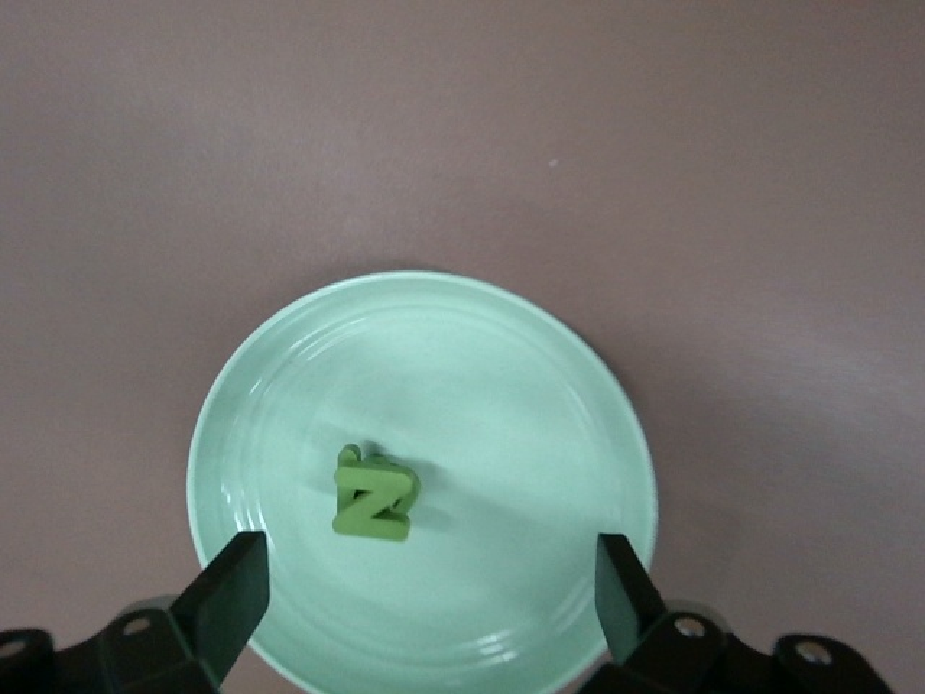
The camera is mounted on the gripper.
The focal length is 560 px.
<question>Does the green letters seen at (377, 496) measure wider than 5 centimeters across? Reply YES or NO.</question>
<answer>NO.</answer>
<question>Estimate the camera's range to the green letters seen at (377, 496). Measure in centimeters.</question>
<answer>About 24.1 centimeters.</answer>
